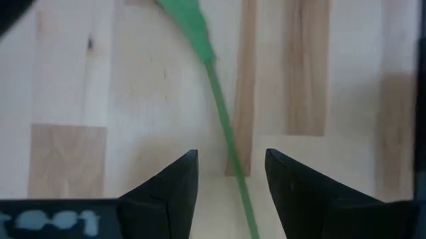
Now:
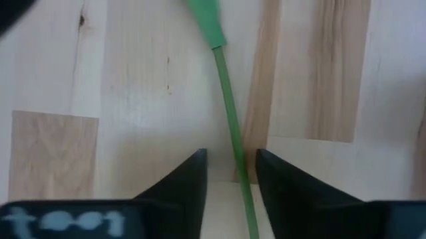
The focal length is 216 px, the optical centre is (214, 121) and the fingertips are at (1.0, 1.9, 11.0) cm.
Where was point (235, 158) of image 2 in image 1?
[228, 156]
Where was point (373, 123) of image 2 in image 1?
[339, 118]
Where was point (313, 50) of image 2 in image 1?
[286, 61]
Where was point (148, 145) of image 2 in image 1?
[151, 147]
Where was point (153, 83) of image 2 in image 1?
[153, 94]
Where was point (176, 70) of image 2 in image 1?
[172, 82]
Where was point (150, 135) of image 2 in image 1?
[152, 139]
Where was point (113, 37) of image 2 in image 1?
[117, 57]
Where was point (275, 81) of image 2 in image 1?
[256, 87]
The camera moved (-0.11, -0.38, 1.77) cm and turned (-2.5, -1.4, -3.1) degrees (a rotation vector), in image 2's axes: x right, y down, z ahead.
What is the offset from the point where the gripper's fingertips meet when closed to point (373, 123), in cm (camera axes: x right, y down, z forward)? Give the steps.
Same point in image 1: (339, 118)
Lens distortion: small
Corrected for the turn = (339, 118) rotated by (2.5, 1.4, 3.1) degrees = (346, 115)
Parallax in x = 346 − 373 = -27 px
Pixels from centre = 346 − 214 = 132 px
Depth = (focal length × move right − pixels from centre × move ahead) / parallax = (216 × (-0.11) − 132 × 1.77) / (-27) = (-23.76 − 233.64) / (-27) = -257.4 / (-27) = 9.5 cm
Right of the camera = (x − centre x) × depth / focal length = (373 − 214) × 9.5 / 216 = 7.0 cm
Down from the camera = (y − centre y) × depth / focal length = (123 − 121) × 9.5 / 216 = 0.1 cm
Offset = (right, down, depth) − fingertips = (7.0, 0.1, 9.5) − (1.0, 1.9, 11.0) = (6.0, -1.8, -1.5) cm
Between the fingers? no
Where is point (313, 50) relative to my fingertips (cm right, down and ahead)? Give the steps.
Same point in image 1: (286, 61)
Lens distortion: small
Corrected for the turn = (286, 61) rotated by (2.5, 1.4, 3.1) degrees = (296, 54)
Parallax in x = 296 − 313 = -17 px
Pixels from centre = 296 − 214 = 82 px
Depth = (focal length × move right − pixels from centre × move ahead) / parallax = (216 × (-0.11) − 82 × 1.77) / (-17) = (-23.76 − 145.14) / (-17) = -168.9 / (-17) = 9.9 cm
Right of the camera = (x − centre x) × depth / focal length = (313 − 214) × 9.9 / 216 = 4.5 cm
Down from the camera = (y − centre y) × depth / focal length = (50 − 121) × 9.9 / 216 = -3.3 cm
Offset = (right, down, depth) − fingertips = (4.5, -3.3, 9.9) − (1.0, 1.9, 11.0) = (3.5, -5.2, -1.1) cm
Between the fingers? no
